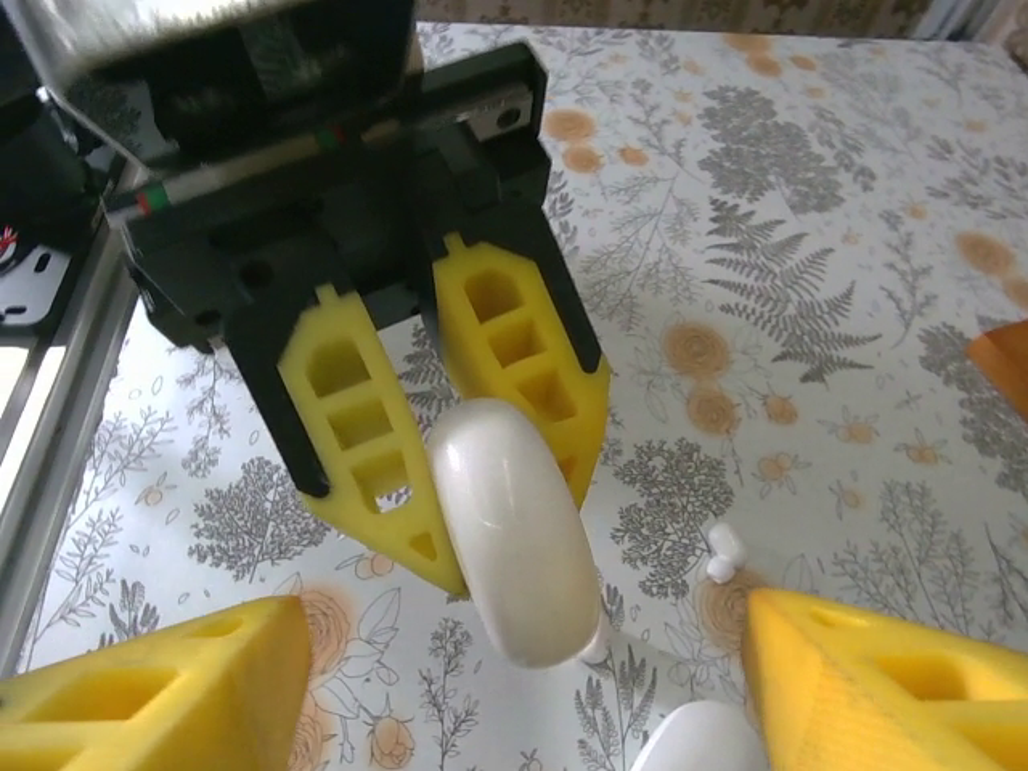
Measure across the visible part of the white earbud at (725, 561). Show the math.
Physical size ≈ 2.6 cm
Edges: (725, 582), (727, 524)
Size in the image = √((727 - 725)² + (582 - 524)²) = 58 px
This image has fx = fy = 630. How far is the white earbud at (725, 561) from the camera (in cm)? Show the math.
Distance = focal length × physical size / size in the image = 630 × 2.6 / 58 = 28.2 cm
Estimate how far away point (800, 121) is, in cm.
50.1
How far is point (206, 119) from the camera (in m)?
0.106
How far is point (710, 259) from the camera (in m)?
0.408
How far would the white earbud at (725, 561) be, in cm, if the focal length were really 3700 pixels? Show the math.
Distance = focal length × physical size / size in the image = 3700 × 2.6 / 58 = 165.9 cm
